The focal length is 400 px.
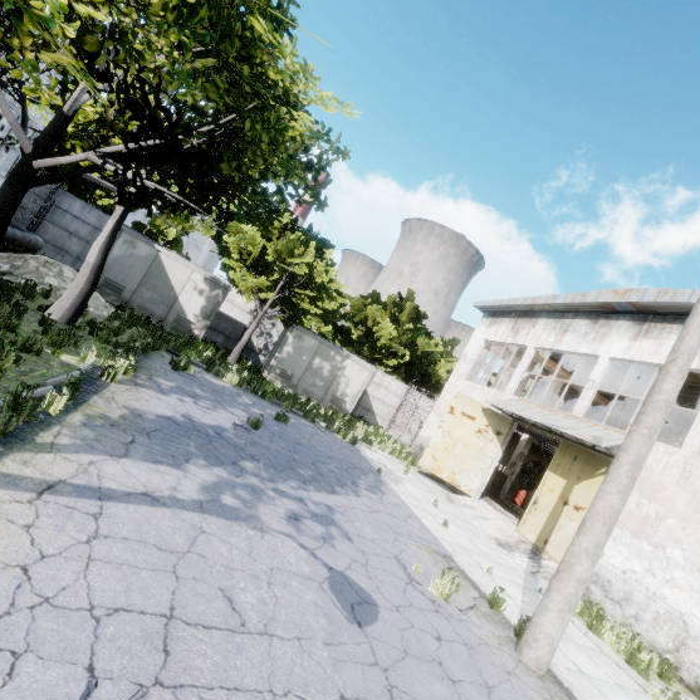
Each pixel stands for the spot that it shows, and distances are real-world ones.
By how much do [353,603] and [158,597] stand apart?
8.61 ft

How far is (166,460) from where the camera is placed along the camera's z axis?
6.62 meters

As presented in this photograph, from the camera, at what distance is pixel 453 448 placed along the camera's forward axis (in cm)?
1815

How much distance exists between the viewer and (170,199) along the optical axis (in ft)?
26.1

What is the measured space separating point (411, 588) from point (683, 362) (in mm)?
5872

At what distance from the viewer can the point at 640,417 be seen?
6.46 metres

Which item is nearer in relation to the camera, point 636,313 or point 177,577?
point 177,577

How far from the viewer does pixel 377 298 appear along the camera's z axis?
30134 mm

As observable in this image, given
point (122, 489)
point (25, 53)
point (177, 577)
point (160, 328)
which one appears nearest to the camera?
point (25, 53)

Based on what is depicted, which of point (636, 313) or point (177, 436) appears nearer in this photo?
point (177, 436)

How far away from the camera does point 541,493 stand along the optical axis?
1475cm

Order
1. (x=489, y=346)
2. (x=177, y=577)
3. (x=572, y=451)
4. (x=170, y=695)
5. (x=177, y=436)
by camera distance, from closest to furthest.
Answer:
(x=170, y=695), (x=177, y=577), (x=177, y=436), (x=572, y=451), (x=489, y=346)

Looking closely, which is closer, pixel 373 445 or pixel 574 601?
pixel 574 601

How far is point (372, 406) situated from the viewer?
27658mm

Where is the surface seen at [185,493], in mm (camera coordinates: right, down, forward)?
(-2360, 2068, 5911)

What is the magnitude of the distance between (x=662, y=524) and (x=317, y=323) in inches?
676

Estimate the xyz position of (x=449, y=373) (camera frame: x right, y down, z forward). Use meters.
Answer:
(7.92, 1.90, 31.47)

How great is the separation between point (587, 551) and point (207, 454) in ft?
22.2

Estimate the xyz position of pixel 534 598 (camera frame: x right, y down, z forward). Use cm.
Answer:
(454, 609, 958)

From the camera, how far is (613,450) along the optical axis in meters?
13.1

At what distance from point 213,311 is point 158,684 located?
18922mm

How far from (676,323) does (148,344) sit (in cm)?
1768

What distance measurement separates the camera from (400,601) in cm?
605
